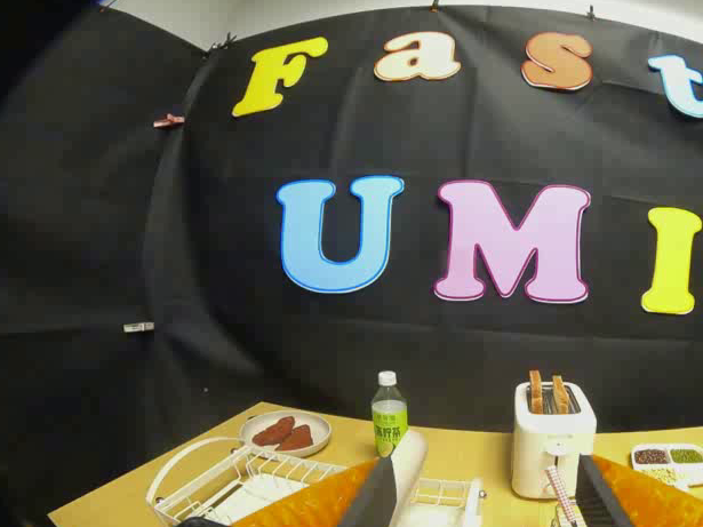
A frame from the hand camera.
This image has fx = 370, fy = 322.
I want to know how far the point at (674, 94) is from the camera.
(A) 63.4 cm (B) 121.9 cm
A
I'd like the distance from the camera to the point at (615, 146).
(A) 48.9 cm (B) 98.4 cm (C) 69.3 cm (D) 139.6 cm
C
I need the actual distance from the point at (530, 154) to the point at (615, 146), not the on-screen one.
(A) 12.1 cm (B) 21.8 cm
B
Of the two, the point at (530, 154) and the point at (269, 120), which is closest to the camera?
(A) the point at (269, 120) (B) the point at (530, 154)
B
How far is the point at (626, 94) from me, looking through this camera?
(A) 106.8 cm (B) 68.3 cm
B
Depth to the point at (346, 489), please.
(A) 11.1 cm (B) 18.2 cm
A
